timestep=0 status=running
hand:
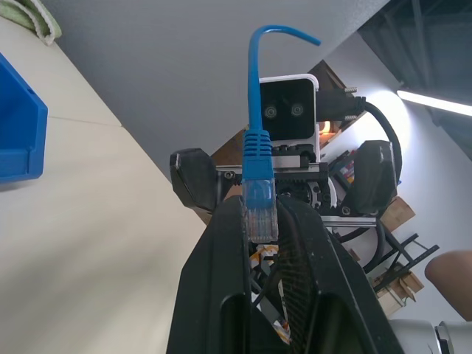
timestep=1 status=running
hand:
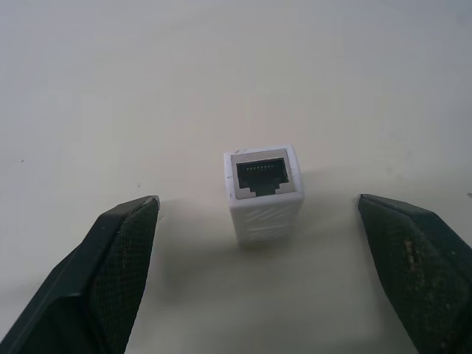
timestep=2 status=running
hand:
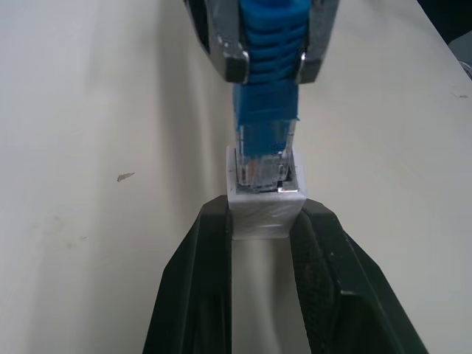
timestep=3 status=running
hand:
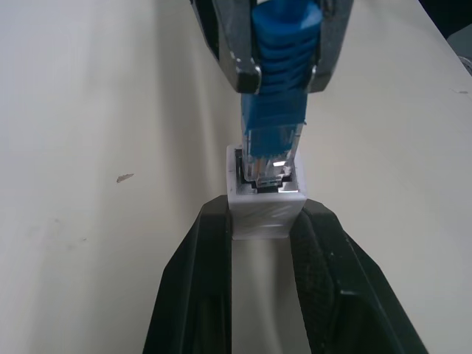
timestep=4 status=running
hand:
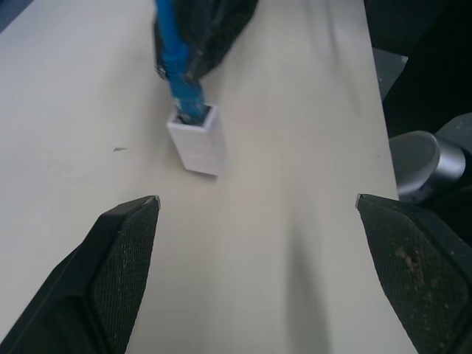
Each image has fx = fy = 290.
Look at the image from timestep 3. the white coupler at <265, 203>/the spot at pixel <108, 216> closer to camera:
the white coupler at <265, 203>
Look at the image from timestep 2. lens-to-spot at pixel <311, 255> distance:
0.07 metres
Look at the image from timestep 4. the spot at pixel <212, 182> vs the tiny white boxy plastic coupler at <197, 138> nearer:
the tiny white boxy plastic coupler at <197, 138>
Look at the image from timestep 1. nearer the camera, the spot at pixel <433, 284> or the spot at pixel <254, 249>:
the spot at pixel <433, 284>
